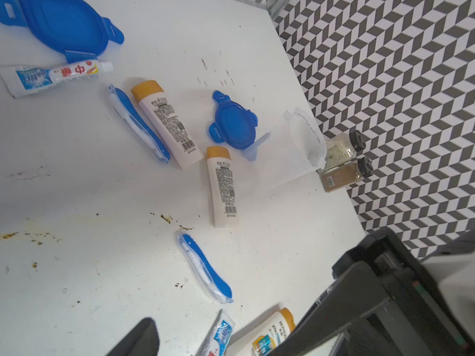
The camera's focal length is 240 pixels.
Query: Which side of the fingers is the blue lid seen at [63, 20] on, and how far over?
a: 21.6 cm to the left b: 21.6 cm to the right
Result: a
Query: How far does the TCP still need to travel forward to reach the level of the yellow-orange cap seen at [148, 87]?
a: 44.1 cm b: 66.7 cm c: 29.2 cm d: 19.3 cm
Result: c
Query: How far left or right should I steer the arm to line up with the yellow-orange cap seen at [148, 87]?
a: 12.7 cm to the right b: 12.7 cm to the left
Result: b
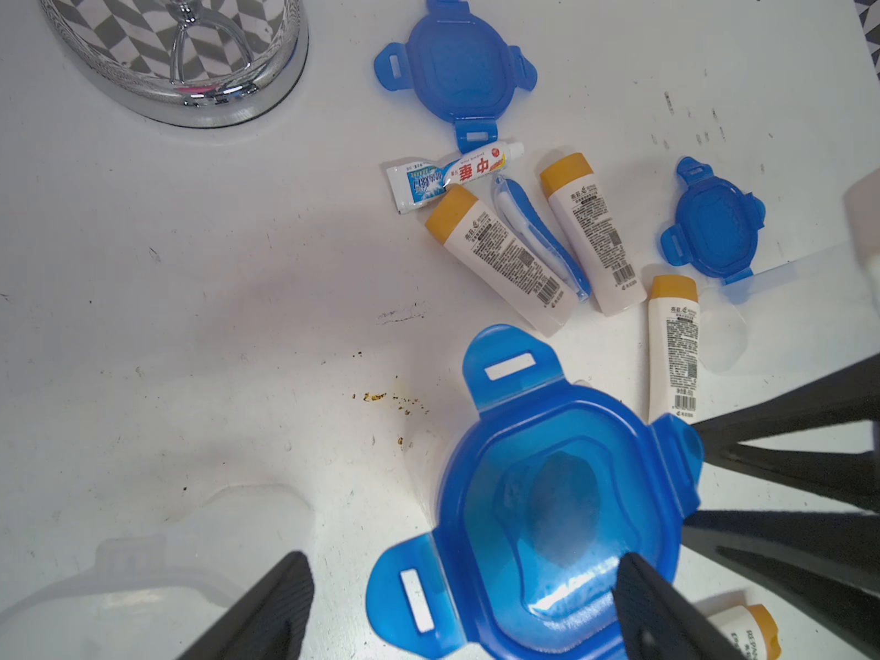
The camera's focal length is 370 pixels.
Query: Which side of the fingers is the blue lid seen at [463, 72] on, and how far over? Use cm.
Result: 1.3 cm to the right
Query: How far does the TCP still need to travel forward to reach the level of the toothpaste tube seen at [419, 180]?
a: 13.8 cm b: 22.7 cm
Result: b
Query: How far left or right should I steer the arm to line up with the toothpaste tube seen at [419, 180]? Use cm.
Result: 1.9 cm to the left
